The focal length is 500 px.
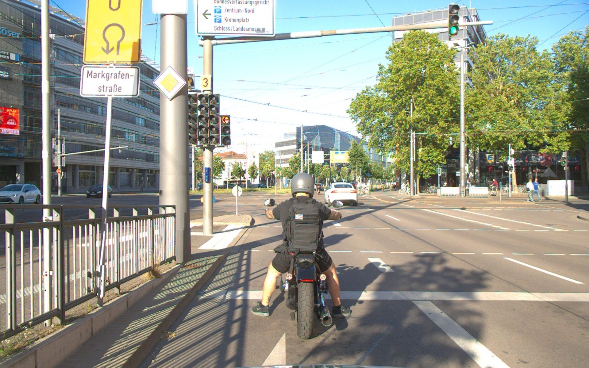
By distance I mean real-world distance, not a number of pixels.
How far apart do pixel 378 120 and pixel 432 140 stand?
7.75 meters

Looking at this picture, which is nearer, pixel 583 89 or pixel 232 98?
pixel 232 98

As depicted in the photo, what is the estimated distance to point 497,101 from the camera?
5984 centimetres

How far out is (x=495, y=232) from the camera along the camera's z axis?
1606 centimetres

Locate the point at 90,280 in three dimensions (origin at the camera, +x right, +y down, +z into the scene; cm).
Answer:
(-199, 90, 471)

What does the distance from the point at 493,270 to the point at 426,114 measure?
56371 millimetres

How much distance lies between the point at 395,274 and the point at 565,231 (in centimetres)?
1091

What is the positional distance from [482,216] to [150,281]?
19981 millimetres

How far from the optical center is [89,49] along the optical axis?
5.18 meters

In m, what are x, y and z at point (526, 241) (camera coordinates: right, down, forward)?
(6.21, 1.57, 13.53)

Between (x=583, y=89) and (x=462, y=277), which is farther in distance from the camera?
(x=583, y=89)

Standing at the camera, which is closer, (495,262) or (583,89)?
(495,262)

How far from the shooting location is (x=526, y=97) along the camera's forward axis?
60.4 metres

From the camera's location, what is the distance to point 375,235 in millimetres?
14514

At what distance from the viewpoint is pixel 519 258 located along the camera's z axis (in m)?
10.4

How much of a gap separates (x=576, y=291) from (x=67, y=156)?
77.0 meters

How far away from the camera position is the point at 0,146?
213ft

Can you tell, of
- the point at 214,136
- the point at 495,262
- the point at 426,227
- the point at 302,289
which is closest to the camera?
the point at 302,289

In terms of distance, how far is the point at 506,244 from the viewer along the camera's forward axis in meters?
12.9

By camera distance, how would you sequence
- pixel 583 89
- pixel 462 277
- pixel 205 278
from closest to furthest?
pixel 205 278, pixel 462 277, pixel 583 89

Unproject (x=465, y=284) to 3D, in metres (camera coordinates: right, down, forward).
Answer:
(2.55, 1.51, 7.60)

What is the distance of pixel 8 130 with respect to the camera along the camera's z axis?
64.8 metres

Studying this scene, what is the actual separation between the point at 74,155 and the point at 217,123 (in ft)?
206
